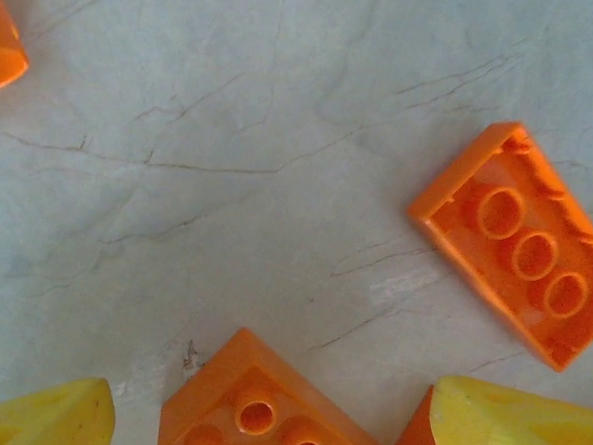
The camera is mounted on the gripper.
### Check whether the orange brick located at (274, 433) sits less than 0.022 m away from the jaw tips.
Yes.

